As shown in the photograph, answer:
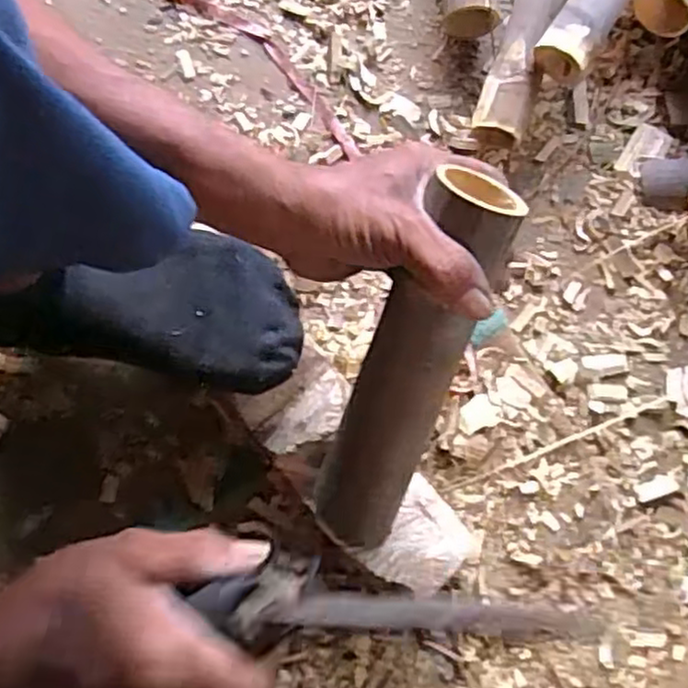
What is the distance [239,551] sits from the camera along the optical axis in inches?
15.16

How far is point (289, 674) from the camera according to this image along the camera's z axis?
1.840 ft

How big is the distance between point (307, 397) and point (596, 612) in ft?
0.846

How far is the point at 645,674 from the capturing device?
558 millimetres

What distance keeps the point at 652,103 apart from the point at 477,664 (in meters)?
0.469

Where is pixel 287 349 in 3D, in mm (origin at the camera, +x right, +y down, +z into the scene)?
(-37, -4, 504)

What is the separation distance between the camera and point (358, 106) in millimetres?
589

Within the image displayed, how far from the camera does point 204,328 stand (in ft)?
1.614

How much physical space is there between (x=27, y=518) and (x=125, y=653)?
0.834 feet

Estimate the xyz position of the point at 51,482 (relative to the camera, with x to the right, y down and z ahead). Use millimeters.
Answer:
(-213, 88, 576)

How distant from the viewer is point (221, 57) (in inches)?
23.24

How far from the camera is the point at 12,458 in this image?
0.576 meters

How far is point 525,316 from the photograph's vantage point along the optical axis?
22.96 inches

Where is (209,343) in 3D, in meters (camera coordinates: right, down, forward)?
(-0.089, -0.009, 0.492)

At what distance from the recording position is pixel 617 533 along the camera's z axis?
22.22 inches
